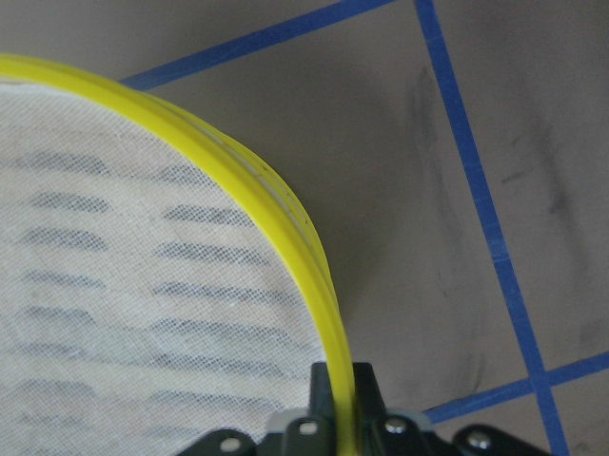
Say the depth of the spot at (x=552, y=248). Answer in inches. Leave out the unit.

9.9

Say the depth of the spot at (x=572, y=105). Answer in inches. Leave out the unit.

9.6

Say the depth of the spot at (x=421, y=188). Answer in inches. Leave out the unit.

9.8

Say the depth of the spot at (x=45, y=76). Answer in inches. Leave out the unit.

5.1

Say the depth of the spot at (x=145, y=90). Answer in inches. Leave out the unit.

9.7

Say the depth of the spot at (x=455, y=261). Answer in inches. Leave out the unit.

9.9

